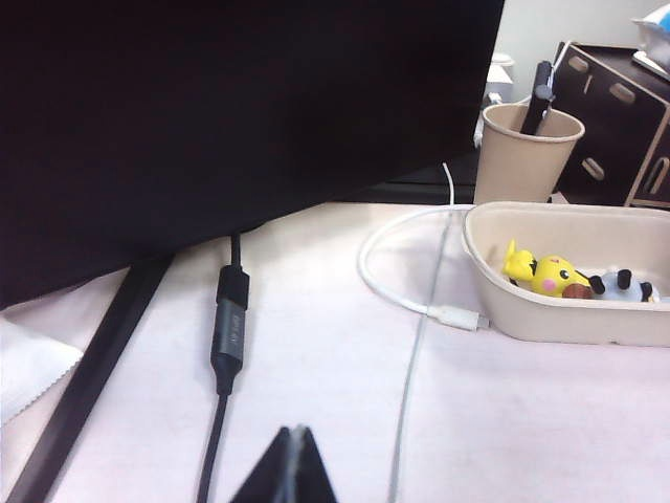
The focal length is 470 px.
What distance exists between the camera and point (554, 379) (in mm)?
276

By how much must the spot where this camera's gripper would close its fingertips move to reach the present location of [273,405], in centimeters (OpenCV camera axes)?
(-2.8, 4.3, 15.7)

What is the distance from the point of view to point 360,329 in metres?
0.30

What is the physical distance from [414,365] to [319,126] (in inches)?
6.18

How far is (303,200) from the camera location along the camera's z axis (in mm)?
328

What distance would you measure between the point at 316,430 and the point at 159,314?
0.424 ft

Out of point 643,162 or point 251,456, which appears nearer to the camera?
point 251,456

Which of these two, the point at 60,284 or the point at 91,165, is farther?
the point at 60,284

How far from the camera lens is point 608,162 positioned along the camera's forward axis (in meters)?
0.39

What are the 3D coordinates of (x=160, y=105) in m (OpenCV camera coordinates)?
(-0.090, -0.072, 0.235)

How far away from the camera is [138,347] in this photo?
10.96 inches

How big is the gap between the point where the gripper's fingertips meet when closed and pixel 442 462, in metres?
0.16

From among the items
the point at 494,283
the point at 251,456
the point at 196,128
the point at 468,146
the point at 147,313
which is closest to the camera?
the point at 251,456

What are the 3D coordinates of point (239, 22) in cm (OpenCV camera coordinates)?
(-5.1, -11.3, 23.4)

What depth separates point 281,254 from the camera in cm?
36.0

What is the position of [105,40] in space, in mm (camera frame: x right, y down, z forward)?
(-103, -91, 206)

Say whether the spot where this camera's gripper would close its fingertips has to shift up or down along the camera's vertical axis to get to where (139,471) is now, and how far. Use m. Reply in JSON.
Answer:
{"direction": "down", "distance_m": 0.062}

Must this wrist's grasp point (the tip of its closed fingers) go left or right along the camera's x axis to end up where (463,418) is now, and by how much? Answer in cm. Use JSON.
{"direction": "right", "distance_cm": 7.2}

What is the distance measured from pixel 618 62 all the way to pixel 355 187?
28.9 centimetres

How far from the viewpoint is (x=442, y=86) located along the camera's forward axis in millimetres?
340

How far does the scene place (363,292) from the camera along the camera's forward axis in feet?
1.08

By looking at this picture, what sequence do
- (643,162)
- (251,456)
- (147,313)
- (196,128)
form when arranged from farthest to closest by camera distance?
(643,162), (147,313), (196,128), (251,456)

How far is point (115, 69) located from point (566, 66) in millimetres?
412

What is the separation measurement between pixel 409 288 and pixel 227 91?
0.18 metres

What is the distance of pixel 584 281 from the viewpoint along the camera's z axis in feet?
1.04

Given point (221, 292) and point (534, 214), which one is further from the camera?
point (534, 214)

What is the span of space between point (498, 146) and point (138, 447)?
305 mm
